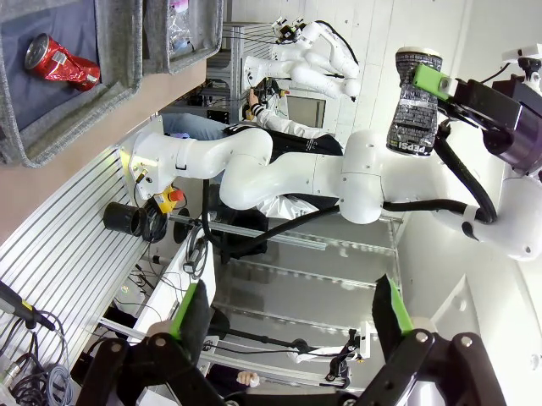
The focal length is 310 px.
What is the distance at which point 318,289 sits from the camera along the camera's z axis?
3269 mm

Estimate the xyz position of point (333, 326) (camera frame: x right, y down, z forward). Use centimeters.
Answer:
(63.5, 122.9, 298.2)

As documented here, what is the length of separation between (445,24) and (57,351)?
3.936 meters

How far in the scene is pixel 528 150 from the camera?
0.793ft

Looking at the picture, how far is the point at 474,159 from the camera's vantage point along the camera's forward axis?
231.2 centimetres

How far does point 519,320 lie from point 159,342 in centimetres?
201.7

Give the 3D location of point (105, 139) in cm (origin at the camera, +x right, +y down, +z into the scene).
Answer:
(-31.7, -12.9, 51.8)

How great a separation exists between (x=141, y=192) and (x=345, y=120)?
3.026 m

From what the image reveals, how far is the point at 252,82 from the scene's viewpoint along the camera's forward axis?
1853 millimetres

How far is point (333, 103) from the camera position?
3.375 metres

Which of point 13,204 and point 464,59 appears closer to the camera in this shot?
point 13,204

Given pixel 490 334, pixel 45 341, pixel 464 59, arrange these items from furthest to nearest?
1. pixel 464 59
2. pixel 490 334
3. pixel 45 341

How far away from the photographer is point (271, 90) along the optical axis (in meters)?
2.304

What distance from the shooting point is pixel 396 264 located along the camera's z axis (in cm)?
349.8

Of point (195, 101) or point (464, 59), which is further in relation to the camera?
point (464, 59)

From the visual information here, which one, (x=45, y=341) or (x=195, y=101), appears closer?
(x=45, y=341)

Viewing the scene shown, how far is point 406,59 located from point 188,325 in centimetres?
29.1

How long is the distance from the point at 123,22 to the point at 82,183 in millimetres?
400

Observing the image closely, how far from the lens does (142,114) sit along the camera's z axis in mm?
623

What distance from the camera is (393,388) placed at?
0.074 m

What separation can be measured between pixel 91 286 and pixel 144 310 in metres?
0.173

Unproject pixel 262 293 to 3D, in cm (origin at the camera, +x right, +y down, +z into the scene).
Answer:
(-9.6, 92.7, 323.9)

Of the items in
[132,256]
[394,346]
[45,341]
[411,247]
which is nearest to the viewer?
[394,346]
